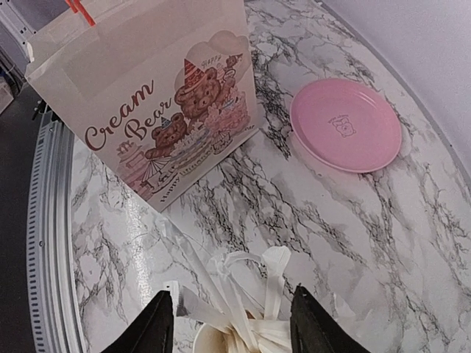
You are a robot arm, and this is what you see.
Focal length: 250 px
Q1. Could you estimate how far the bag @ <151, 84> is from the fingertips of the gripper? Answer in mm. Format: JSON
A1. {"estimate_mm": 196}

